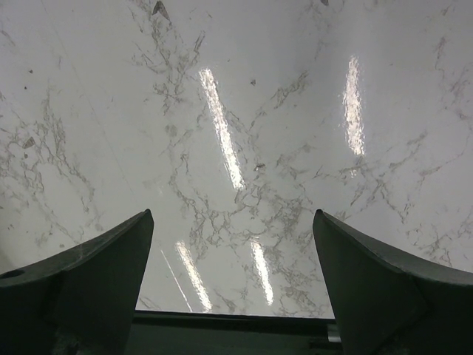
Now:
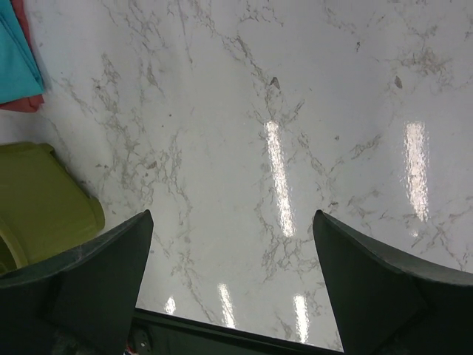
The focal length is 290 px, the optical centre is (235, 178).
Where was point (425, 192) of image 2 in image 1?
[362, 141]
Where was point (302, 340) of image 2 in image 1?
[248, 312]
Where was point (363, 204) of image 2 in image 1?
[293, 162]
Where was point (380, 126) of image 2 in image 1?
[305, 60]
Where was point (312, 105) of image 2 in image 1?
[216, 39]
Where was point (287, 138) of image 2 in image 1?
[192, 89]
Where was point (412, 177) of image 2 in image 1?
[346, 123]
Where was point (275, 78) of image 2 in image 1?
[159, 2]
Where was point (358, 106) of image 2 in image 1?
[274, 35]
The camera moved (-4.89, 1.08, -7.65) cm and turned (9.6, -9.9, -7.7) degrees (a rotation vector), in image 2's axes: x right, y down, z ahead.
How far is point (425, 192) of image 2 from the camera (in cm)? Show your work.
Same point in image 1: (362, 141)
Lens distortion: small
Without the rotation = (362, 141) rotated by (-9.6, 9.9, 7.7) degrees = (428, 211)
Shift in y = 211 − 192 = 19 px
Pixels from centre = 211 − 178 = 33 px
Depth = (focal length × move down − pixels from centre × move ahead) ÷ shift = (290 × 1.08 − 33 × (-7.65)) ÷ 19 = (313.2 − (-252.45)) ÷ 19 = 565.65 ÷ 19 = 29.8 cm
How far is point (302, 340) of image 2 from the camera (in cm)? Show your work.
Same point in image 1: (248, 312)
Lens distortion: small
Without the rotation = (248, 312) rotated by (-9.6, 9.9, 7.7) degrees = (279, 384)
Shift in y = 384 − 340 = 44 px
Pixels from centre = 384 − 178 = 206 px
Depth = (focal length × move down − pixels from centre × move ahead) ÷ shift = (290 × 1.08 − 206 × (-7.65)) ÷ 44 = (313.2 − (-1575.9)) ÷ 44 = 1889.1 ÷ 44 = 42.9 cm
